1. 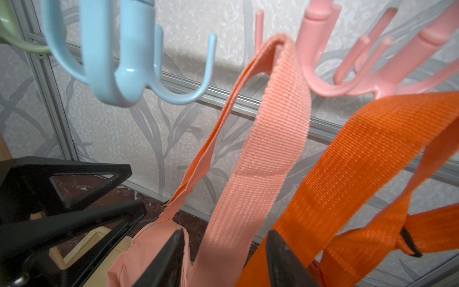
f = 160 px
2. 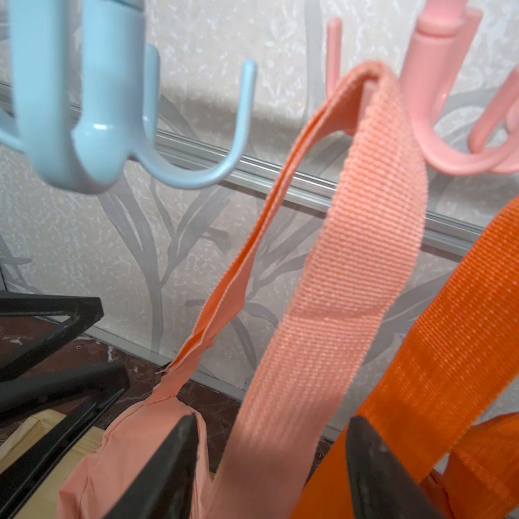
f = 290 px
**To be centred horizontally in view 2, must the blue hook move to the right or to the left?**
Right.

